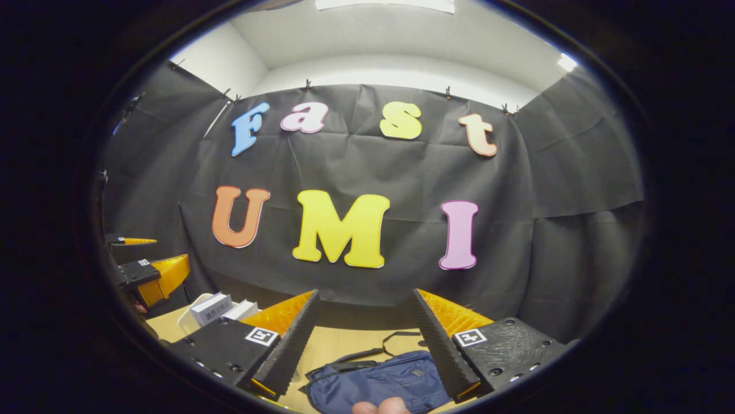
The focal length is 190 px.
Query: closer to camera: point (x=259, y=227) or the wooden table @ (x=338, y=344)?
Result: I'd say the wooden table @ (x=338, y=344).
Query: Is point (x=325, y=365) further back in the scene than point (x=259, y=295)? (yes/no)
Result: No
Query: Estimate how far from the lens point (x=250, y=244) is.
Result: Somewhere near 72.7 cm.
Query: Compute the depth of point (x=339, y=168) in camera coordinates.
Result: That's 74.4 cm.
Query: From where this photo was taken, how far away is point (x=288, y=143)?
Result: Close to 76.7 cm.
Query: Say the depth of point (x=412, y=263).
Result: Estimated at 67.7 cm.
